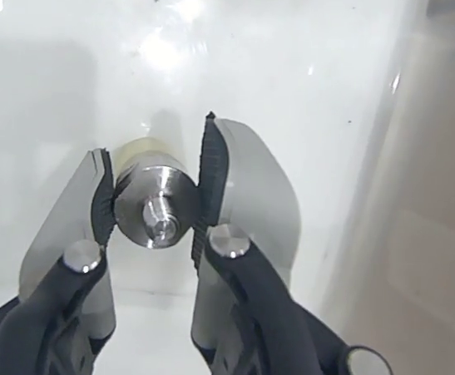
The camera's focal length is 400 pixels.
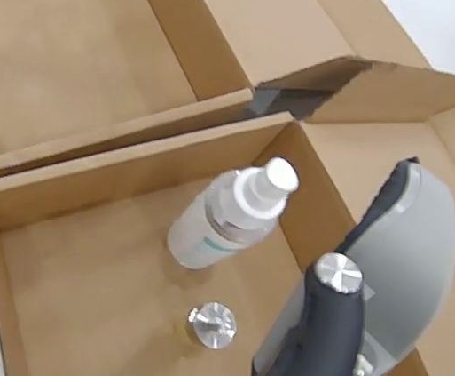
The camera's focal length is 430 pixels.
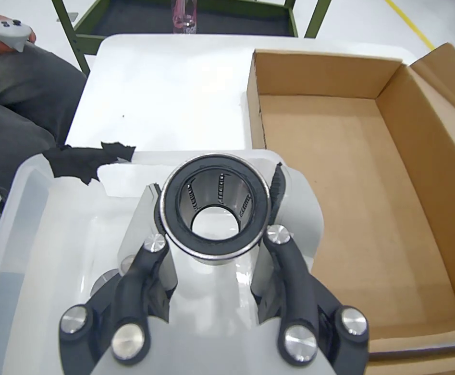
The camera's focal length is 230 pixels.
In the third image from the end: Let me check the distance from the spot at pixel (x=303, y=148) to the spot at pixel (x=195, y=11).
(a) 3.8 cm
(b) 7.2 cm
(b)
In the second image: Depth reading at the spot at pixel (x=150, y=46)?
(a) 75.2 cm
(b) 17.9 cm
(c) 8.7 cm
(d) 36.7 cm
(d)
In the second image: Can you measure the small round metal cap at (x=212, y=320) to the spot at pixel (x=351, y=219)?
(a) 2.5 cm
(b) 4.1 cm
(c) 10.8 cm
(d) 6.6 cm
(c)
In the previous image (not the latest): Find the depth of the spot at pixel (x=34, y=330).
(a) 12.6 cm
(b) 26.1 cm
(b)
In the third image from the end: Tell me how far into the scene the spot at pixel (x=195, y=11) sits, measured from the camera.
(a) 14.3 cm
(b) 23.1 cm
(a)
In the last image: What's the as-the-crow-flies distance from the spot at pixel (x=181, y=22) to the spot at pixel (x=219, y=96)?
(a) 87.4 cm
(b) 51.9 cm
(b)
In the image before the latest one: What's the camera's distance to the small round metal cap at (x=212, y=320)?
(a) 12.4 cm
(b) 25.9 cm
(b)
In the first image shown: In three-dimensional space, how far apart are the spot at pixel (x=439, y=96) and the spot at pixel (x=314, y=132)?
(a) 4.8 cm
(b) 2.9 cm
(a)
